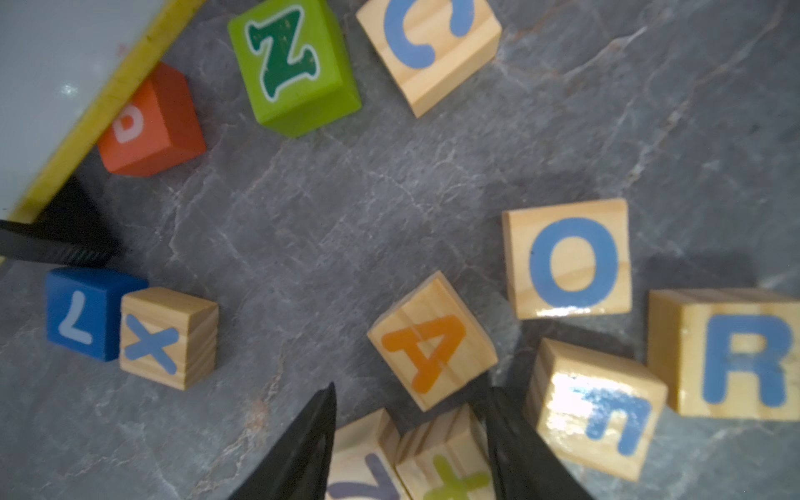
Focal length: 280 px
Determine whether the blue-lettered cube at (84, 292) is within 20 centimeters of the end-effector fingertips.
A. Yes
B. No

A

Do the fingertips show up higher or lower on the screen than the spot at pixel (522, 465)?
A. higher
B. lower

A

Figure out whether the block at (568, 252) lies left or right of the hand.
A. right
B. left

A

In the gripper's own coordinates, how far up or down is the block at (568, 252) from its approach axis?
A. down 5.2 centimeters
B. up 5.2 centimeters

B

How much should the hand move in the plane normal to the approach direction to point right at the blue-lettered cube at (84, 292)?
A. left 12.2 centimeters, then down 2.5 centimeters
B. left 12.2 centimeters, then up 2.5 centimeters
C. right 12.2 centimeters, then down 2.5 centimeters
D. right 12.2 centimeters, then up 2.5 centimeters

B

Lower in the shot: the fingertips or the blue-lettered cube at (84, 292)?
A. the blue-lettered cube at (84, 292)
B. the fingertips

B

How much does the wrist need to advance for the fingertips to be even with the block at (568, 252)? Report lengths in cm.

0.6 centimeters.

